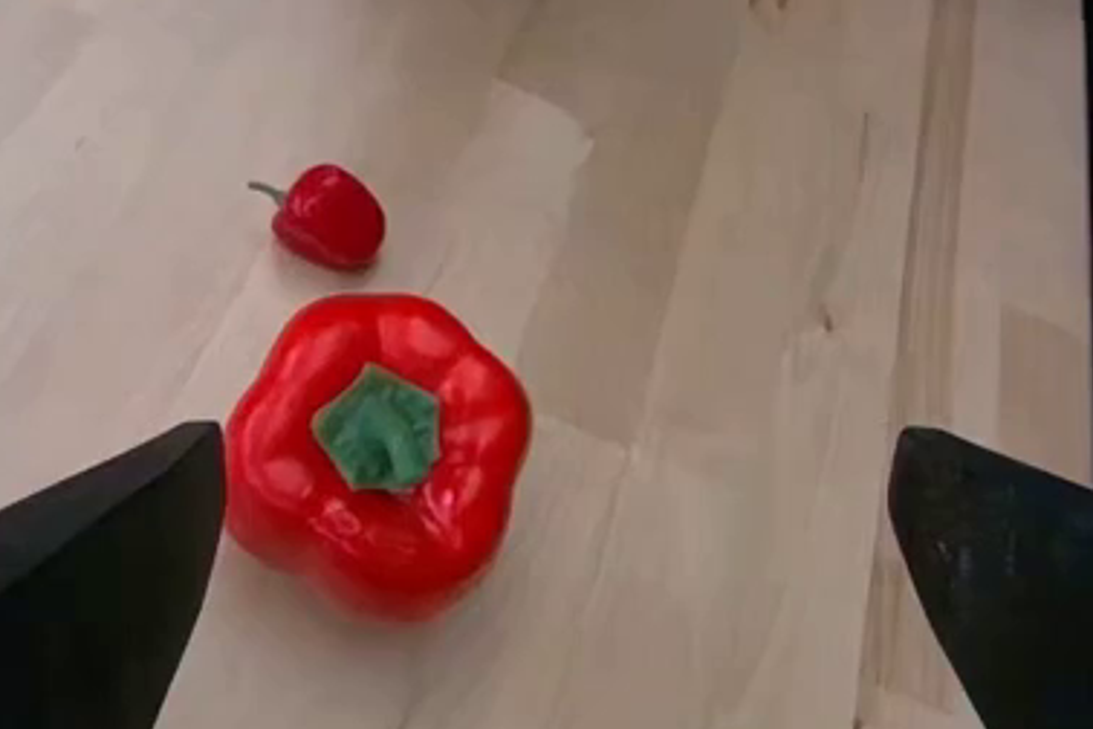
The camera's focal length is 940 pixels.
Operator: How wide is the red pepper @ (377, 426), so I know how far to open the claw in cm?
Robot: 6.6 cm
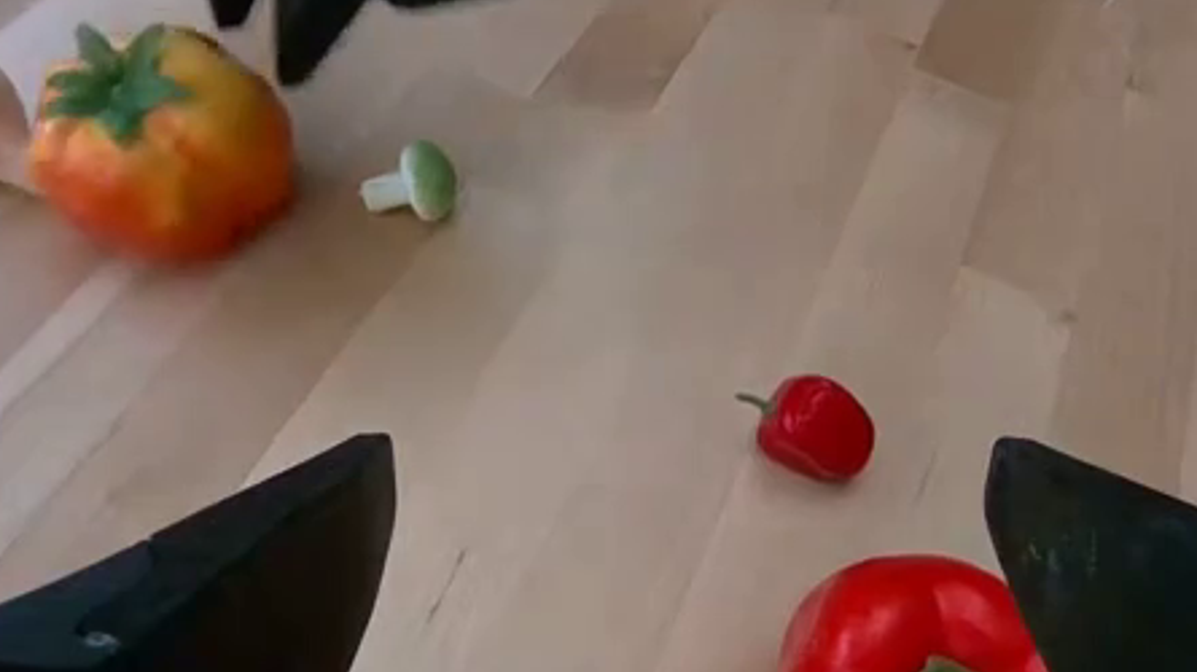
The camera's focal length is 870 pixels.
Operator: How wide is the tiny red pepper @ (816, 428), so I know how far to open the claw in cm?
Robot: 3.4 cm
